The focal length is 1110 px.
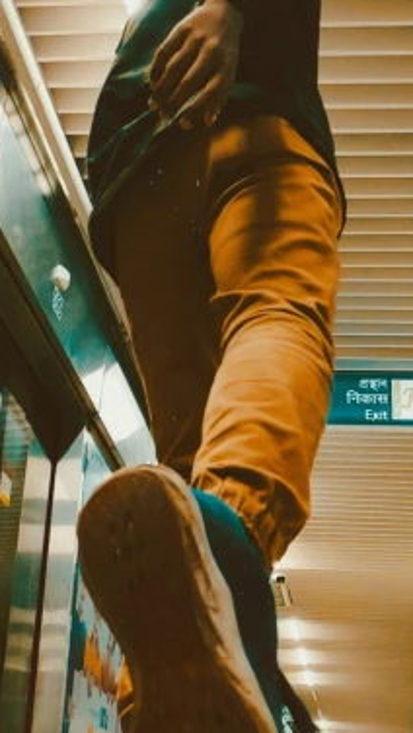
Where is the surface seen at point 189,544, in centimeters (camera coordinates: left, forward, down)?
(1, 90, 14)

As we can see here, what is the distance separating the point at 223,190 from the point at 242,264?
0.43 feet

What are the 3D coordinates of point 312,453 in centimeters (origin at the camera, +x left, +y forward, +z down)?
(-12, 122, 9)

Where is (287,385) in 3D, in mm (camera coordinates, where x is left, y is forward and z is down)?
(-87, 1195, 20)

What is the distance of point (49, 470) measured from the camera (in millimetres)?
5776

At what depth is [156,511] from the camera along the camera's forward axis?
913 millimetres

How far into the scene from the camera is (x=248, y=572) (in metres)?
1.02

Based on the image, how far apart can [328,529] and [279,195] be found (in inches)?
340

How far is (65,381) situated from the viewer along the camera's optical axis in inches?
221

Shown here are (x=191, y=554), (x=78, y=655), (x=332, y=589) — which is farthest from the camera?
(x=332, y=589)

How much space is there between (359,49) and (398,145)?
77 cm

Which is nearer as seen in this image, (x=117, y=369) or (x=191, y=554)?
(x=191, y=554)

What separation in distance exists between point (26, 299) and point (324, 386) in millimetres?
3715

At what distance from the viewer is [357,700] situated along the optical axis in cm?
1768

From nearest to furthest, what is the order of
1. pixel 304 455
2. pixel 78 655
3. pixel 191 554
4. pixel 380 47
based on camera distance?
pixel 191 554, pixel 304 455, pixel 380 47, pixel 78 655

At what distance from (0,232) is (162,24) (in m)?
2.81

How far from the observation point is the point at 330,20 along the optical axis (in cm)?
461

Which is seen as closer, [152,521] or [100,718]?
[152,521]

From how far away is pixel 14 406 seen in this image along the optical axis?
5.23 metres

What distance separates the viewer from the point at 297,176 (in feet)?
4.66

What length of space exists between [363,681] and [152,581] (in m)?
16.0

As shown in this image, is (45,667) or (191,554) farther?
(45,667)

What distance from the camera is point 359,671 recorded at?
15.5m
